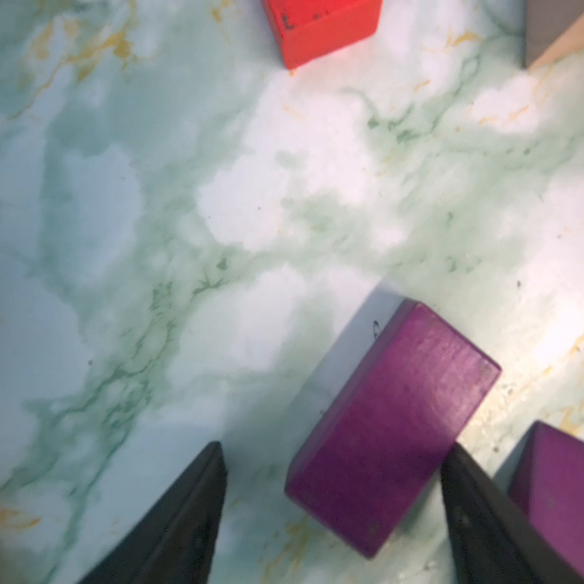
Operator: Across and up/down, how far is the purple brick at (371, 455) from where the TCP is pointing?
Robot: Right 1.2 cm / up 0.8 cm
Operator: Across and up/down, how far is the red block at (316, 27) from where the TCP is pointing?
Robot: Left 0.3 cm / up 10.4 cm
Operator: So how far away from us is the purple brick at (371, 455) in this picture?
Robot: Around 8.8 cm
Operator: How far is the red block at (316, 27) beyond where the jaws currently end, along the gripper axis?
Robot: Around 4.5 cm
